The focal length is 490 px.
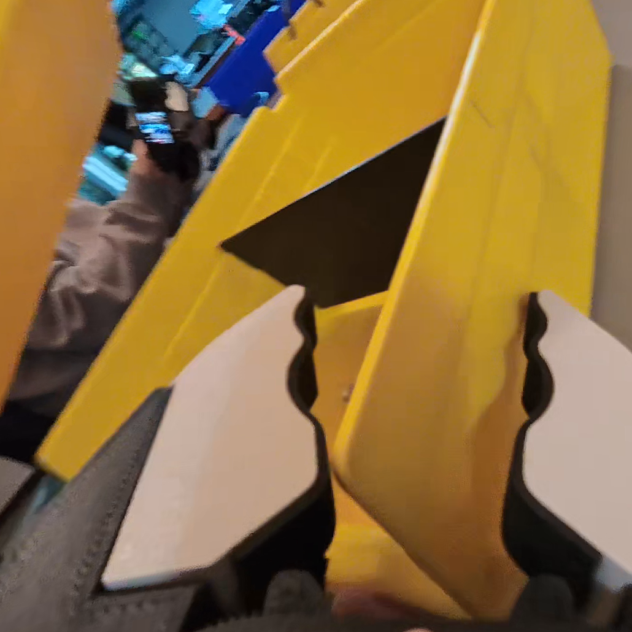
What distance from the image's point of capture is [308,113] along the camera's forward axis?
0.375 meters

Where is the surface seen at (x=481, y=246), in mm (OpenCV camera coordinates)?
(46, -19, 127)

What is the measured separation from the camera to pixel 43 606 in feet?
0.217

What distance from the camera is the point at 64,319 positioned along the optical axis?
812 millimetres

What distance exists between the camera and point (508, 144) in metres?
0.145

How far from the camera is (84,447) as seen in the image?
26.4 centimetres

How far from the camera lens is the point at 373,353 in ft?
0.338

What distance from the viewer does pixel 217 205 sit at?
1.080 feet

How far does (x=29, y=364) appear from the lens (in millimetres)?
848

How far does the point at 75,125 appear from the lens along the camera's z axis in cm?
31.0
